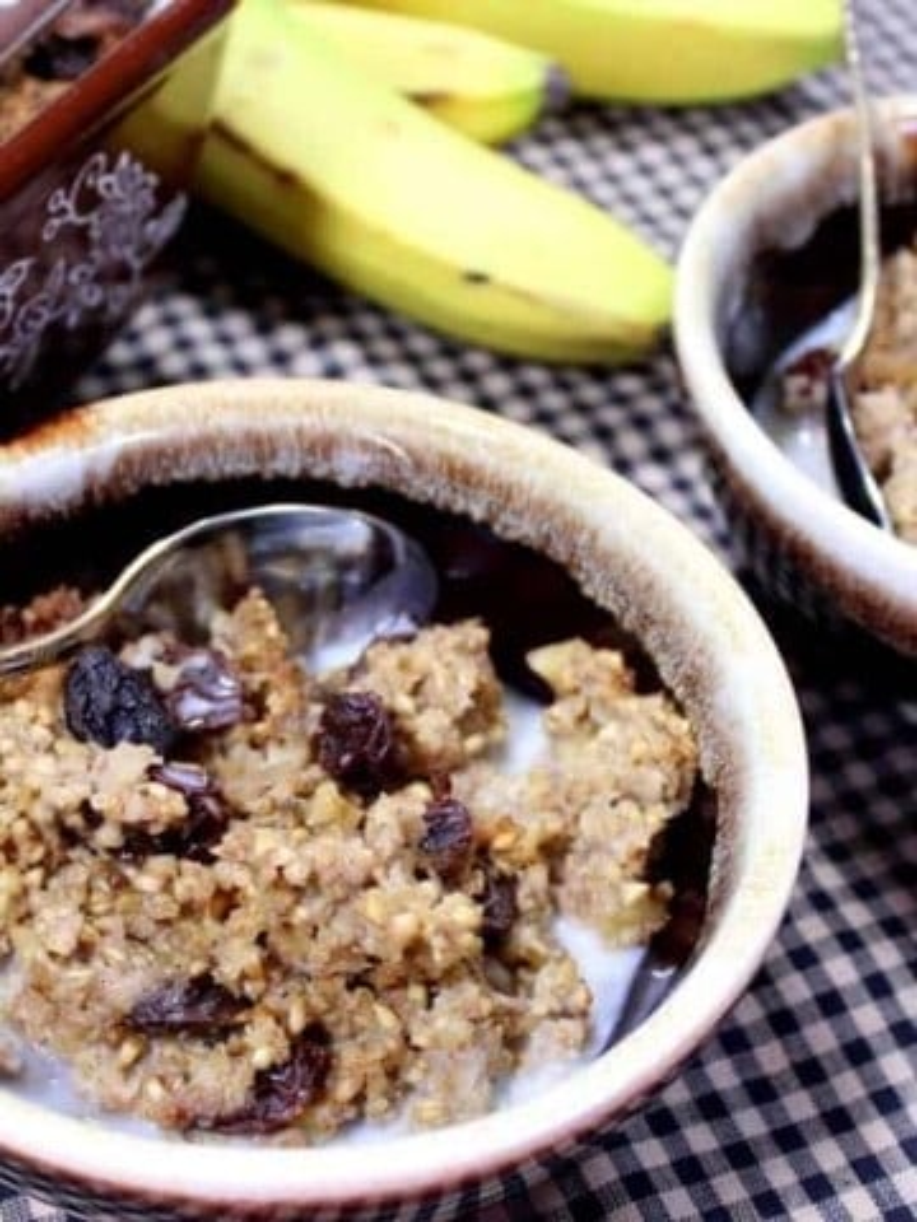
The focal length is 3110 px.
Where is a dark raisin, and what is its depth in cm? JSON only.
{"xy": [281, 1088], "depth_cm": 35.2}
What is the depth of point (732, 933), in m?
0.35
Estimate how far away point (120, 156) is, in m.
0.43
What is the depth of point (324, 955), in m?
0.36
